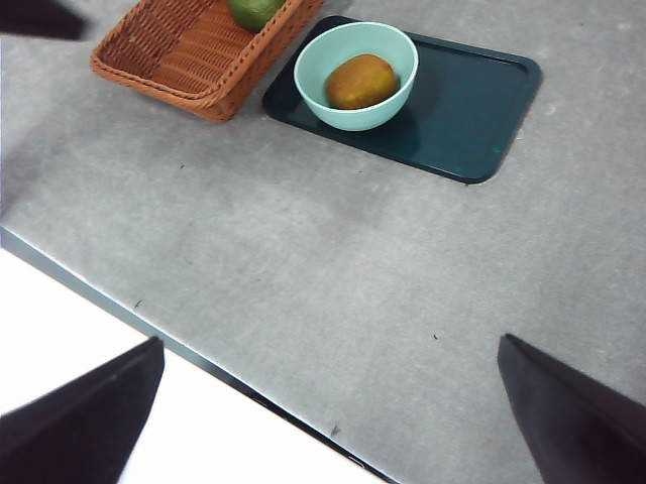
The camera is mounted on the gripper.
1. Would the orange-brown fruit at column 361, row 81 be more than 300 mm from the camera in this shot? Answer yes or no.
Yes
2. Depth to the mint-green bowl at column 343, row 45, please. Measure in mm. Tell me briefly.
482 mm.
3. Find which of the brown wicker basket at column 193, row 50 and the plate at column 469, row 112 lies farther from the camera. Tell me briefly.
The brown wicker basket is more distant.
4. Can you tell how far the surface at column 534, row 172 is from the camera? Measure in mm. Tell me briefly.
Around 423 mm.
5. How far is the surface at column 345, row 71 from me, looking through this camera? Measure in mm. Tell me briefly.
Roughly 459 mm from the viewpoint.
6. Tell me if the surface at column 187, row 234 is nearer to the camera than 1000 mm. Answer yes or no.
Yes
